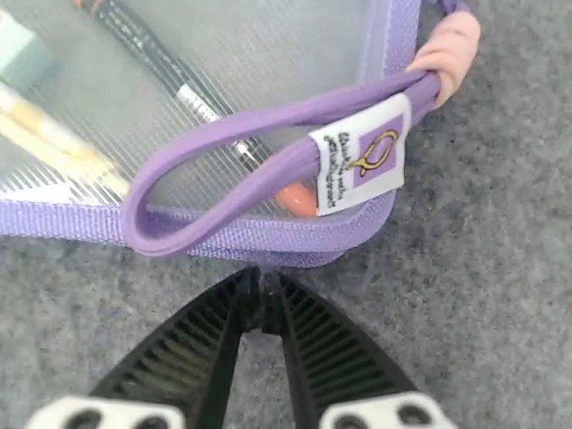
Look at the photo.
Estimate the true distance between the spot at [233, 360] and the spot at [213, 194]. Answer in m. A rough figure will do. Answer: approx. 0.06 metres
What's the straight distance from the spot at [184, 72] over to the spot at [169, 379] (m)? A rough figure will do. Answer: approx. 0.10 metres
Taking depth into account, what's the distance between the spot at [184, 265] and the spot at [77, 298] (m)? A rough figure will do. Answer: approx. 0.03 metres
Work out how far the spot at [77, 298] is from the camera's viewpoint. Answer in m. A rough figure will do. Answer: approx. 0.13 metres
